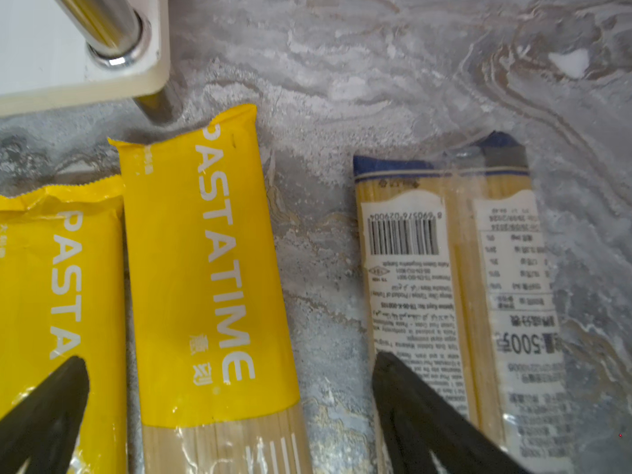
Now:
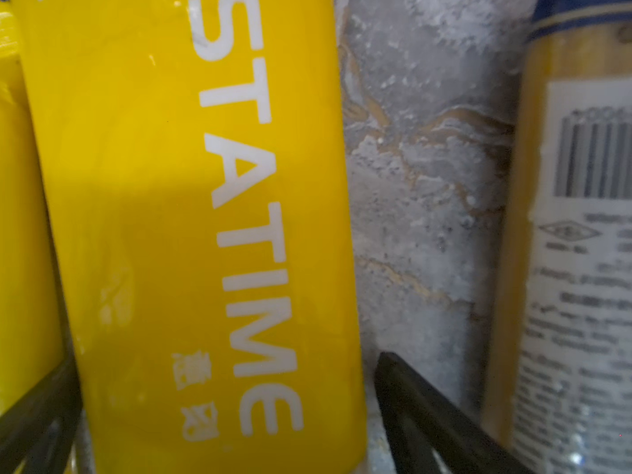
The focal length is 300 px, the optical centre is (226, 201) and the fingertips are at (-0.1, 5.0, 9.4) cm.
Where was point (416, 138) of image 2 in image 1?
[315, 229]
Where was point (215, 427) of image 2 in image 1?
[210, 377]
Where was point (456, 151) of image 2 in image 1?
[336, 235]
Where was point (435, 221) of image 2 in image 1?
[331, 273]
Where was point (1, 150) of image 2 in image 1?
[111, 239]
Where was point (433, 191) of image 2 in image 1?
[328, 256]
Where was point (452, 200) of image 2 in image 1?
[338, 261]
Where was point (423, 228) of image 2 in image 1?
[325, 277]
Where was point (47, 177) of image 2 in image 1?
[130, 252]
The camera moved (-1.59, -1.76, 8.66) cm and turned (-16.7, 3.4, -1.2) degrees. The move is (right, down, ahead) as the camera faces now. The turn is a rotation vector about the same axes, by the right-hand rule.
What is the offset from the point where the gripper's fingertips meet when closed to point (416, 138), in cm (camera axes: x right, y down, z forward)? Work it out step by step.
Match in image 1: (315, 229)
Lens distortion: small
Corrected for the turn = (315, 229) rotated by (16.7, -3.4, 1.2) degrees = (297, 143)
Shift in x = 297 - 416 = -119 px
Pixels from centre = 297 - 226 = 71 px
Depth = (focal length * move right - pixels from centre * move ahead) / shift = (300 * (-1.59) - 71 * 8.66) / (-119) = (-477 - 614.86) / (-119) = -1091.86 / (-119) = 9.2 cm
Right of the camera ≈ 5.9 cm
Down from the camera ≈ -1.8 cm
From the fingertips = (right, down, depth) - fingertips = (5.9, -1.8, 9.2) - (-0.1, 5.0, 9.4) = (6.0, -6.8, -0.2) cm
Between the fingers? no
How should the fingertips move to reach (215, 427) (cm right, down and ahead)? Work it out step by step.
Match in image 1: (210, 377)
Lens distortion: small
Corrected for the turn = (210, 377) rotated by (16.7, -3.4, 1.2) degrees = (192, 274)
Shift in y = 274 - 427 = -153 px
Pixels from centre = 274 - 201 = 73 px
Depth = (focal length * move down - pixels from centre * move ahead) / shift = (300 * (-1.76) - 73 * 8.66) / (-153) = (-528 - 632.18) / (-153) = -1160.18 / (-153) = 7.6 cm
Right of the camera ≈ -0.3 cm
Down from the camera ≈ 5.4 cm
From the fingertips = (right, down, depth) - fingertips = (-0.3, 5.4, 7.6) - (-0.1, 5.0, 9.4) = (-0.2, 0.4, -1.8) cm
Between the fingers? yes
